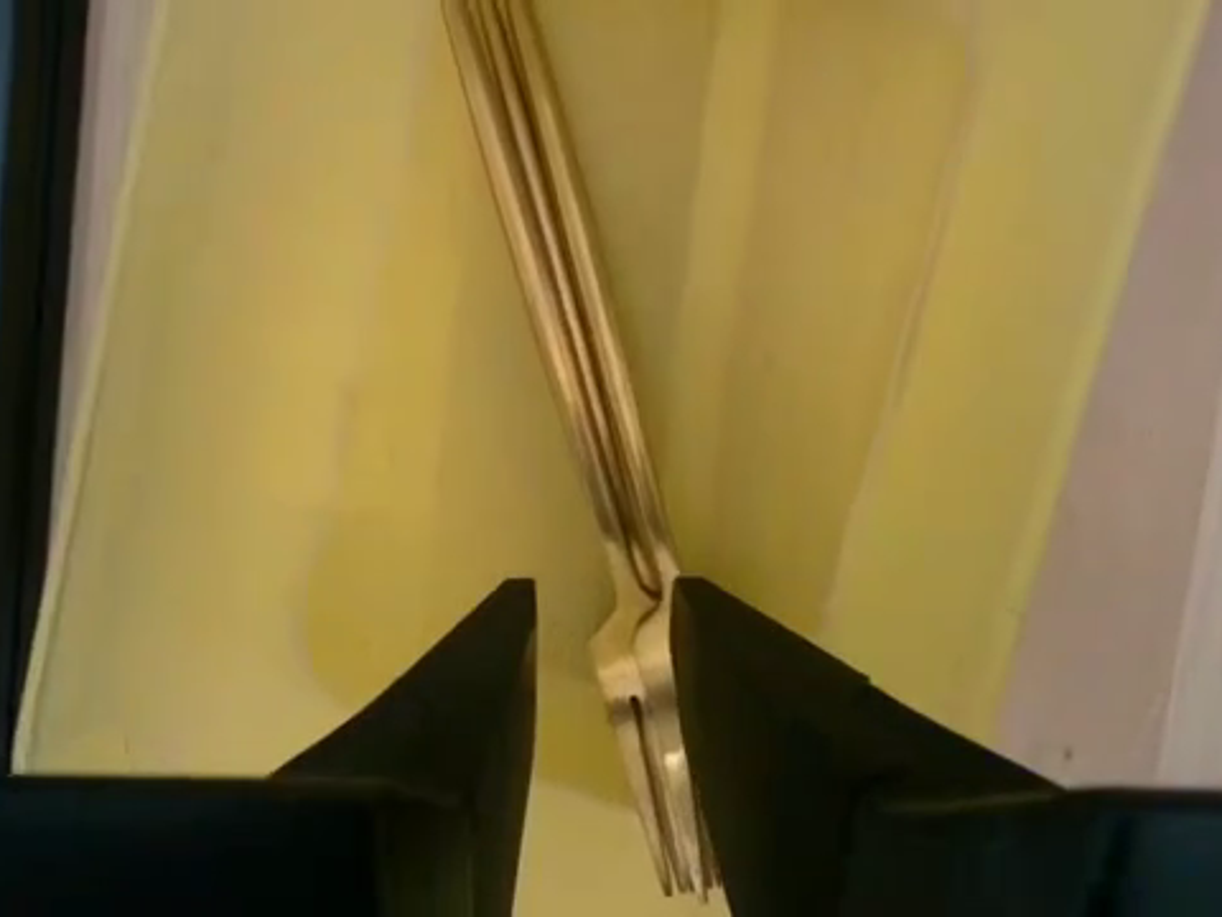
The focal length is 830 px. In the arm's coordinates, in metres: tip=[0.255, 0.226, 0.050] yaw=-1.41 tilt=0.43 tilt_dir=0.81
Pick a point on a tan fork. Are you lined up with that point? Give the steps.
Tan fork: pixel (497, 42)
Spot straight below the gripper: (646, 567)
Error right in the picture: about -0.027 m
Error up in the picture: about 0.100 m
Picture right, in the arm's axes = (cos(yaw), sin(yaw)) = (cos(-1.41), sin(-1.41)) = (0.160, -0.987)
Picture up, in the arm's axes = (-sin(yaw), cos(yaw)) = (0.987, 0.160)
Move = error right * picture right + error up * picture up = -0.027 * (0.160, -0.987) + 0.100 * (0.987, 0.160) = (0.094, 0.043) m
Target = tip + move = (0.255, 0.226) + (0.094, 0.043) = (0.349, 0.269) m
Length of the move = sqrt(0.094^2 + 0.043^2) = 0.103 m
Lined up (within 0.02 m)? 0.103 >= 0.02, so no
